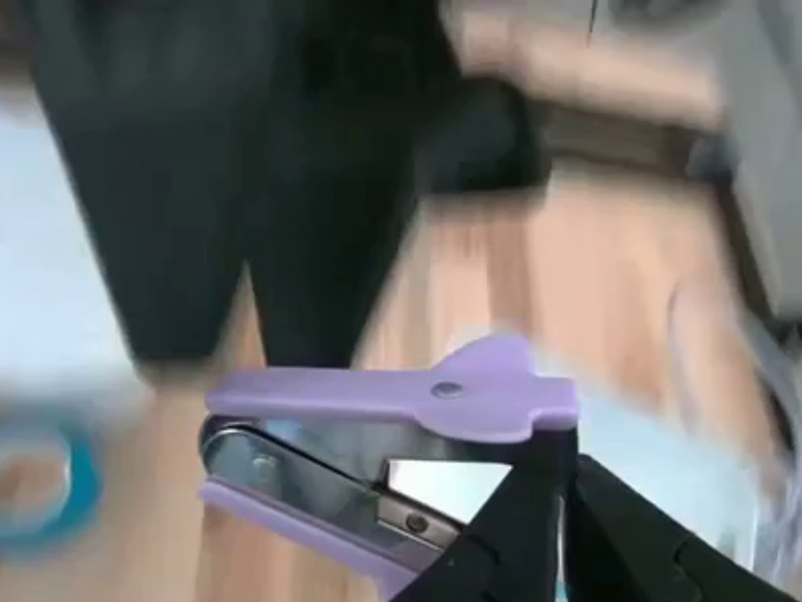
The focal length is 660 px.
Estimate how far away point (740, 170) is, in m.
0.61
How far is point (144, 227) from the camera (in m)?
0.09
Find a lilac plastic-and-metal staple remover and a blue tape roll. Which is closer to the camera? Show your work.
Lilac plastic-and-metal staple remover: at (308, 427), depth ≈ 9.3 cm
Blue tape roll: at (17, 542), depth ≈ 31.7 cm
Compare the depths: 9.3 < 31.7
Closer: lilac plastic-and-metal staple remover
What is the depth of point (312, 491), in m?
0.10
